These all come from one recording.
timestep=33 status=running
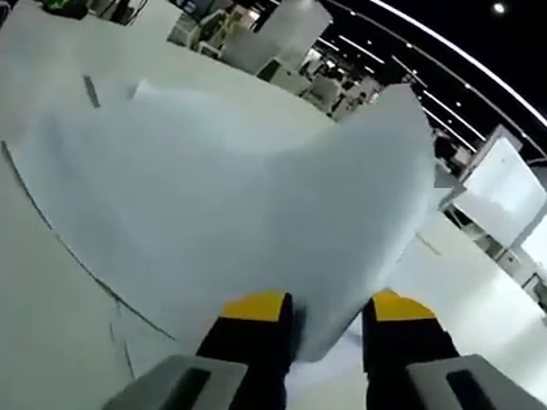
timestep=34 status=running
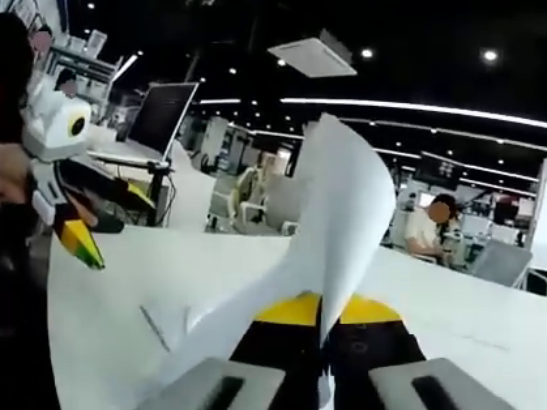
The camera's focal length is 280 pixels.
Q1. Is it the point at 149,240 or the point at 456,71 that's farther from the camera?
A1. The point at 456,71

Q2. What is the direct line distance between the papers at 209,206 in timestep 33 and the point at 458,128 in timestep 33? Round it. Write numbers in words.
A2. Twenty feet

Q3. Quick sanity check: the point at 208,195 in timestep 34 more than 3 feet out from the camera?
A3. Yes

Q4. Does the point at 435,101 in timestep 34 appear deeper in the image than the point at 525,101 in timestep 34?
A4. Yes

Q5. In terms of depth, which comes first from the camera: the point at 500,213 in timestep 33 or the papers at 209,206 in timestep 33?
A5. The papers at 209,206 in timestep 33

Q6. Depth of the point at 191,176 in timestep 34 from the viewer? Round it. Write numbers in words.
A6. Seven feet

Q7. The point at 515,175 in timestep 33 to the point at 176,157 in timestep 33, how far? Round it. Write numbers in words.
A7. Seven feet

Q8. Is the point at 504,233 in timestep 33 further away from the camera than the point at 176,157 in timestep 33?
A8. Yes

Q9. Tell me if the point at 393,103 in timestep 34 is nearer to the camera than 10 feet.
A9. No

